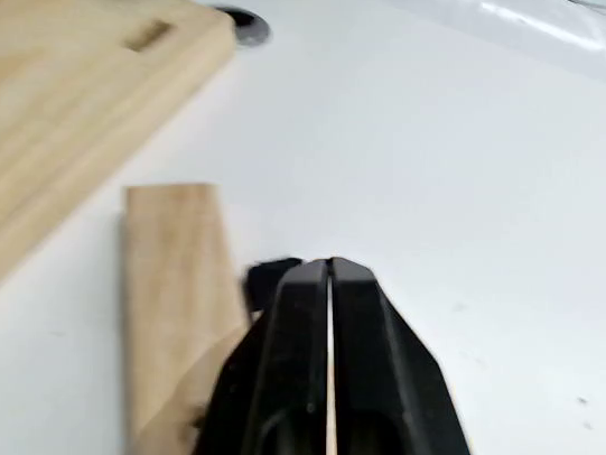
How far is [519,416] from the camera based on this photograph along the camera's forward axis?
134 millimetres

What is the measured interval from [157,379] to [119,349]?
30mm

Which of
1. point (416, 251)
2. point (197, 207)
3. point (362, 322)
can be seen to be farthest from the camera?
point (416, 251)

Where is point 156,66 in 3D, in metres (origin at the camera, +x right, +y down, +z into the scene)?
(-0.078, -0.085, 0.194)

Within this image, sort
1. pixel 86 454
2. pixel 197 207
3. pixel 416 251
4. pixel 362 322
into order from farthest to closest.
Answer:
pixel 416 251
pixel 197 207
pixel 86 454
pixel 362 322

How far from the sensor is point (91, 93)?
0.174 m

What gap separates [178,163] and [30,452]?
0.132m

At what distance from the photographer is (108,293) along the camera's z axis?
0.137m

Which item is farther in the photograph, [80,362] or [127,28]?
[127,28]

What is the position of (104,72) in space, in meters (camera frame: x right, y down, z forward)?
(-0.100, -0.078, 0.184)

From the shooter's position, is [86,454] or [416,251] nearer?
[86,454]

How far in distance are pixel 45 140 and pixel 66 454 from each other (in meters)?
0.123

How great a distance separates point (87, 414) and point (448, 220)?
189 millimetres

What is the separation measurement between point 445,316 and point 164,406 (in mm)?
124

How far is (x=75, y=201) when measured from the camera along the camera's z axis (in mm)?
157

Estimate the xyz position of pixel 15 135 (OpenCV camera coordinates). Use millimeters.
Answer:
(-121, -38, 151)

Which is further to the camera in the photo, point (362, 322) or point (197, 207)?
point (197, 207)

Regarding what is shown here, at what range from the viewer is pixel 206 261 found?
12.9 centimetres

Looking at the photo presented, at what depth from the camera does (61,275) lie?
0.138m

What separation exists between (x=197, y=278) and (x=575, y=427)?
17.1cm

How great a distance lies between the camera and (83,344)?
0.124 metres

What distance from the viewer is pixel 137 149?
184 millimetres

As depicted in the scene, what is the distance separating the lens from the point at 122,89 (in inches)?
7.07
